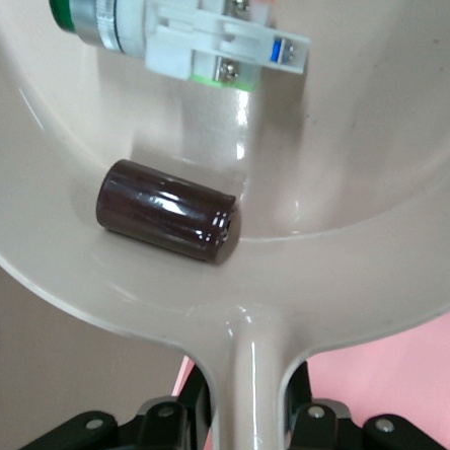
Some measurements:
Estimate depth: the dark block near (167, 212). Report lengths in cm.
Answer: The depth is 17.0 cm.
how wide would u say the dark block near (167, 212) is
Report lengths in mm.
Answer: Looks like 31 mm.
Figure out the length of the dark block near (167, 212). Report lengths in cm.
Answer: 5.7 cm end to end.
